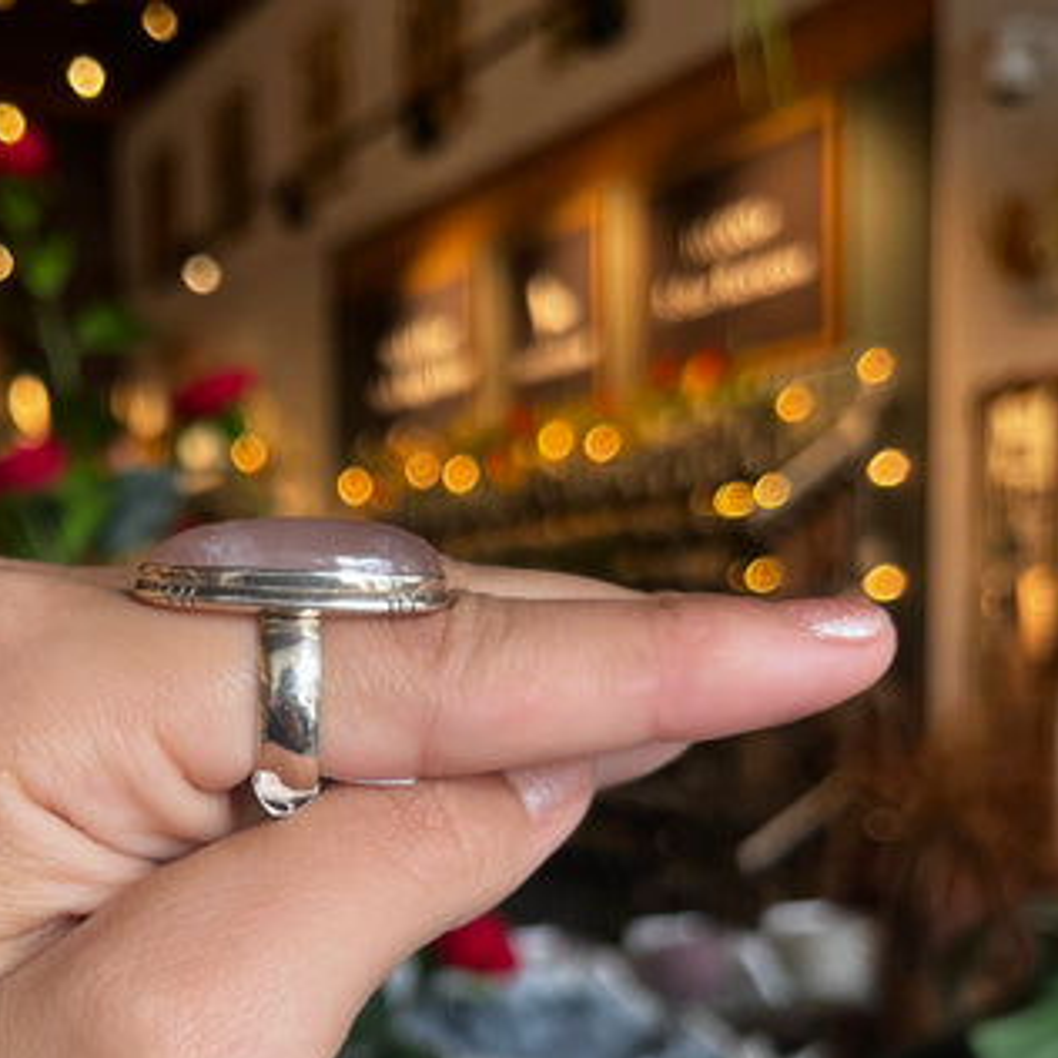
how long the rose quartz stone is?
Around 0.027 m
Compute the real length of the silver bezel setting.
Around 0.030 m
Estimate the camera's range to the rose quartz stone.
Around 0.238 m
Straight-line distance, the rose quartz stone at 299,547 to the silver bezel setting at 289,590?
Around 0.004 m
